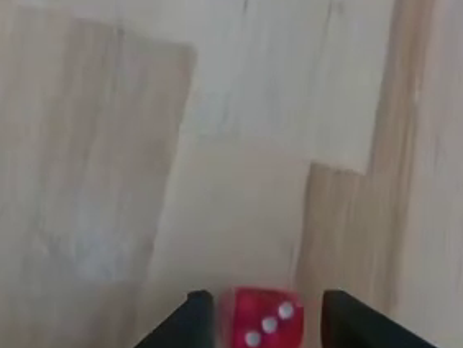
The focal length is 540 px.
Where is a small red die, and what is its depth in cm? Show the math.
Position in the image: (261, 319)
Opposite edges: (224, 323), (302, 323)
Size in pixels = 302 - 224 = 78 px
True size ≈ 1.6 cm
Distance = focal length * true size / size in pixels = 540 * 1.6 / 78 = 11.1 cm
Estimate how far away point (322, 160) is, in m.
0.123
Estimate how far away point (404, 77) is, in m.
0.128
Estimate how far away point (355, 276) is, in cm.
12.0
